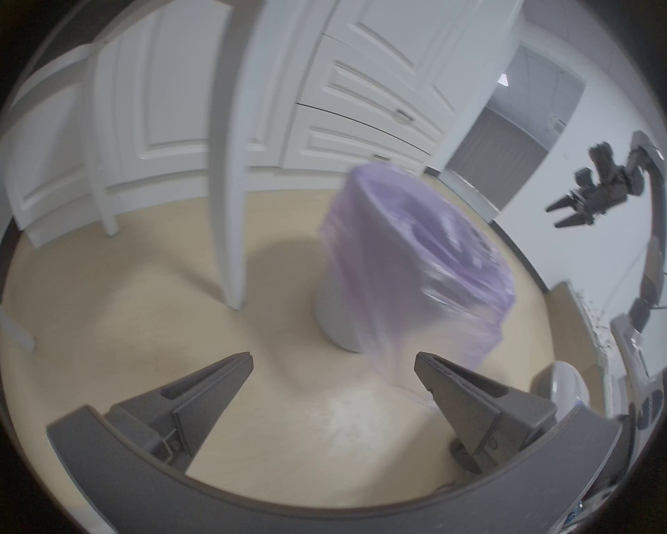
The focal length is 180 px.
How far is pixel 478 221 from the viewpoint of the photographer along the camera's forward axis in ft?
5.17

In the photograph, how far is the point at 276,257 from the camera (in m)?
0.37

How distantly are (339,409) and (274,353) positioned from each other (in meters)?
0.13

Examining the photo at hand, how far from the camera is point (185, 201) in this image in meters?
0.37

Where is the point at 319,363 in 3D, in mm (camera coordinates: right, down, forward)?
(-23, 153, 270)

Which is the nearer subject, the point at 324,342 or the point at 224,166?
the point at 224,166

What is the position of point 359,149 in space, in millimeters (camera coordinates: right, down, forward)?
(89, -411, 553)

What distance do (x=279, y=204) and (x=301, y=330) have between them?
36.4cm

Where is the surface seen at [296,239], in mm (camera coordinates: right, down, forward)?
(-89, -70, 428)

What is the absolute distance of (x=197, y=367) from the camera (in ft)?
0.64

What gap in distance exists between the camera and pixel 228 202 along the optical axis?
5.12 inches

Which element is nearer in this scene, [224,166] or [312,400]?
[224,166]

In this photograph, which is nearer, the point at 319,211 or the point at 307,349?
the point at 307,349

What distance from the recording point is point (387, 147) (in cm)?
60.6

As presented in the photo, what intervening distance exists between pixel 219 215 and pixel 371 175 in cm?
16.8

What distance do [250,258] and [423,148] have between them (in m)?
0.88

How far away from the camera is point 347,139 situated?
0.50 meters

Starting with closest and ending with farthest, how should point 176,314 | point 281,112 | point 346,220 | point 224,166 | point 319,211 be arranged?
point 224,166
point 346,220
point 176,314
point 281,112
point 319,211

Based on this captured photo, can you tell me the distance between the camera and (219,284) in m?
0.29

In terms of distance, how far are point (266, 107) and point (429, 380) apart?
20.58 inches

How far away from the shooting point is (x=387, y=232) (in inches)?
5.06

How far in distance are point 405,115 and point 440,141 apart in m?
0.37

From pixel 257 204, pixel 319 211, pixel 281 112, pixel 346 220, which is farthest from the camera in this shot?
pixel 319 211
